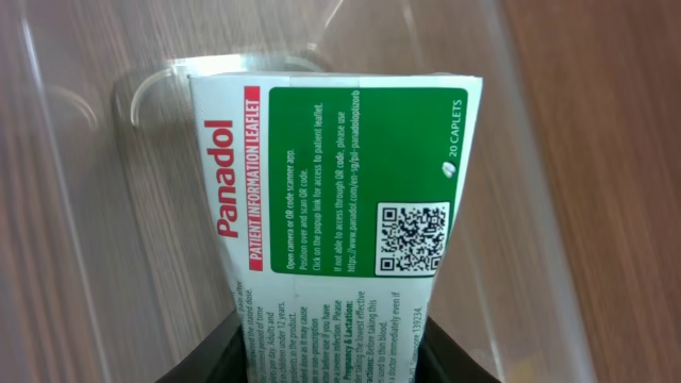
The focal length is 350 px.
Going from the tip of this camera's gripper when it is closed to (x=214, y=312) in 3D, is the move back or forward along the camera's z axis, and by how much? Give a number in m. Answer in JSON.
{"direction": "forward", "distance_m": 0.063}

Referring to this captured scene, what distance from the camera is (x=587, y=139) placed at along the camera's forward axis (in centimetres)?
25.2

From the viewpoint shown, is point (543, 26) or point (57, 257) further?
point (543, 26)

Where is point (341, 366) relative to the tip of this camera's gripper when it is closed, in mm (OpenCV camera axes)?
(1, 0, -26)

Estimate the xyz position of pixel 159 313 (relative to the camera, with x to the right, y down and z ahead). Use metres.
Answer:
(-0.078, 0.054, 0.150)

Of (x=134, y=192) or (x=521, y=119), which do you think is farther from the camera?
(x=521, y=119)

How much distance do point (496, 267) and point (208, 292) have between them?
16.8 cm

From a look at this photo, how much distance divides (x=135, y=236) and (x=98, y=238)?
0.014 metres

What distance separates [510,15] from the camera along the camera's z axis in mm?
235

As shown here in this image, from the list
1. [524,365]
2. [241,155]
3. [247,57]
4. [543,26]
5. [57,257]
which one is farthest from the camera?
[543,26]

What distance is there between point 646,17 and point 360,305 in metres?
0.374

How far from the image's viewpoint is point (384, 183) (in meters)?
0.060

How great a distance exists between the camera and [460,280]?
0.670 feet

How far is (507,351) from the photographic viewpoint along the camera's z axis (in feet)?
0.695

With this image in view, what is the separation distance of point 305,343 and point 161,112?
0.133 metres

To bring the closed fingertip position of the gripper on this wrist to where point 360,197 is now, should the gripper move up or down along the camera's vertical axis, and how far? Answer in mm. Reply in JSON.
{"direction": "up", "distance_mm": 34}

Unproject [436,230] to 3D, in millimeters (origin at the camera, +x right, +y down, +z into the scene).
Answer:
(18, 7, 61)

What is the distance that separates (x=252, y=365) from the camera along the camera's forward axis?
0.072m

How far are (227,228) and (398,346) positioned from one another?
0.040 m

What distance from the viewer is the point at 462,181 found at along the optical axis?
61 millimetres

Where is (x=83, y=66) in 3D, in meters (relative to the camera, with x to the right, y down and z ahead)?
(-0.110, -0.053, 0.148)

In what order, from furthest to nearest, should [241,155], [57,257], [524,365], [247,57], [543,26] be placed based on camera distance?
1. [543,26]
2. [524,365]
3. [247,57]
4. [57,257]
5. [241,155]

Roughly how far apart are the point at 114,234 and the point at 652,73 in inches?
15.69

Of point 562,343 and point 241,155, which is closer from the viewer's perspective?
point 241,155

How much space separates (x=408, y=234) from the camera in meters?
0.062

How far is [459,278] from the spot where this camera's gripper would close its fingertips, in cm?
13.2

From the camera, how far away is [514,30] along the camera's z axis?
0.771ft
